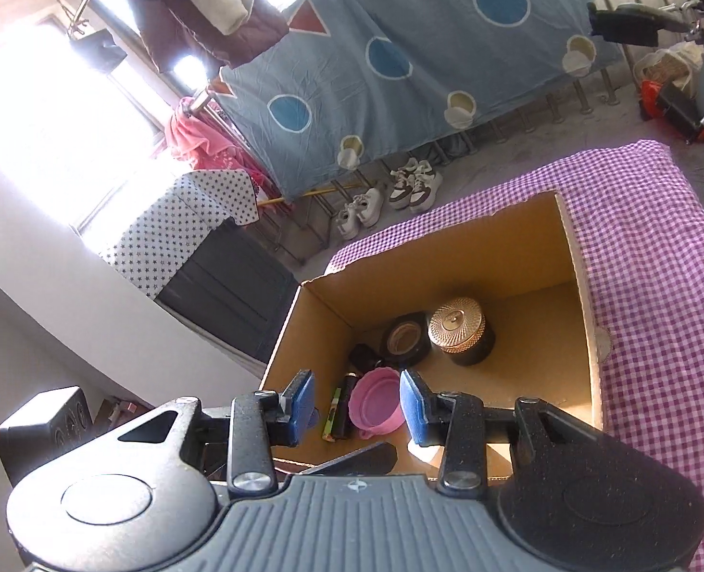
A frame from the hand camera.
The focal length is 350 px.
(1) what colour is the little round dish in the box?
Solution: the little round dish is pink.
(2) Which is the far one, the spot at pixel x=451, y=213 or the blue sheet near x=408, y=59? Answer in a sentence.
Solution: The blue sheet near x=408, y=59 is deeper.
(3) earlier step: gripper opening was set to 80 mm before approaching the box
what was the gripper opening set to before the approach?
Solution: 80 mm
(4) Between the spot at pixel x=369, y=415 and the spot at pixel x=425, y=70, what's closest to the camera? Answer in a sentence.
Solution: The spot at pixel x=369, y=415 is the nearer one.
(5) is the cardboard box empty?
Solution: no, it has things in it
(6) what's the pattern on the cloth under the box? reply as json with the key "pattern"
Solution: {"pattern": "checked"}
